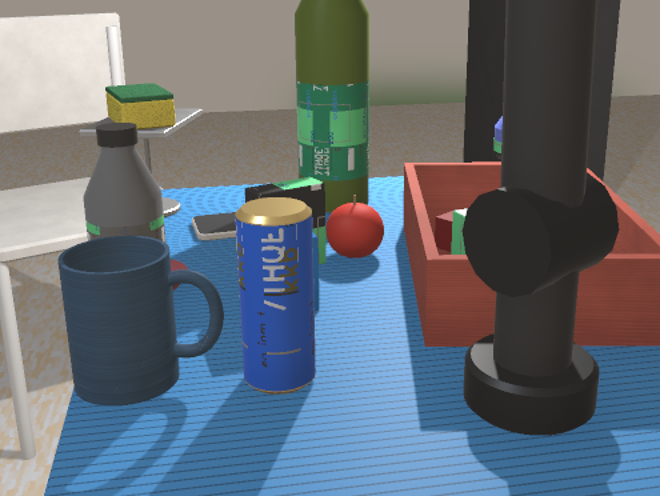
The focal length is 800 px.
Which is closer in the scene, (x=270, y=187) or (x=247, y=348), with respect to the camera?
(x=247, y=348)

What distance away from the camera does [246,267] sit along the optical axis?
55.0 cm

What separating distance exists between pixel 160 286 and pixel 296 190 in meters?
0.241

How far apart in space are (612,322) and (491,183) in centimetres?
29.6

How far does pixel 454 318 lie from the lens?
2.080ft

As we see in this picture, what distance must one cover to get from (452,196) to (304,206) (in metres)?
0.380

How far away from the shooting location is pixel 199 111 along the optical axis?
0.995m

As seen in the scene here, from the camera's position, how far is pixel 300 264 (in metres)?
0.549

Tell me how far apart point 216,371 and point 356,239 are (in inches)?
9.43

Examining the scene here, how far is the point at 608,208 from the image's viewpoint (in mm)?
508

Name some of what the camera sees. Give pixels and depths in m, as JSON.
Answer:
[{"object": "sponge", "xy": [142, 106], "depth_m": 0.881}, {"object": "bottle", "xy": [334, 82], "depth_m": 0.917}, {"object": "can", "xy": [276, 294], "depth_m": 0.548}, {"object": "mug", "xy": [127, 318], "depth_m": 0.549}]

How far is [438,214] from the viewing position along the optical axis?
0.908 meters

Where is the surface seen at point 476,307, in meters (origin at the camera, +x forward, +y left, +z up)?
(0.630, -0.116, -0.047)

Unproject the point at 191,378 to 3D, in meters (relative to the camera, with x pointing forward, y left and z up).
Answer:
(0.605, 0.103, -0.097)

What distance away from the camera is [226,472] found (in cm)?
49.6

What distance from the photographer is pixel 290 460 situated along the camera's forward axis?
506 millimetres
